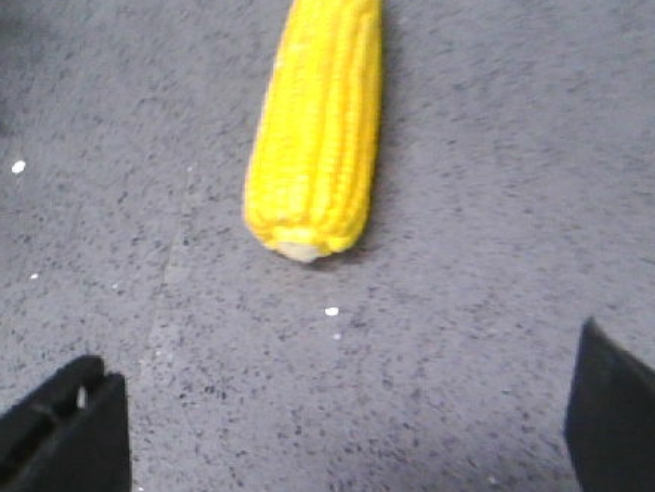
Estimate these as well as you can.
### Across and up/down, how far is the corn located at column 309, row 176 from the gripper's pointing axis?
1.2 centimetres to the left; 2.0 centimetres down

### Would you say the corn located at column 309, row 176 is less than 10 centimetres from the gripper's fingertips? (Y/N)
N

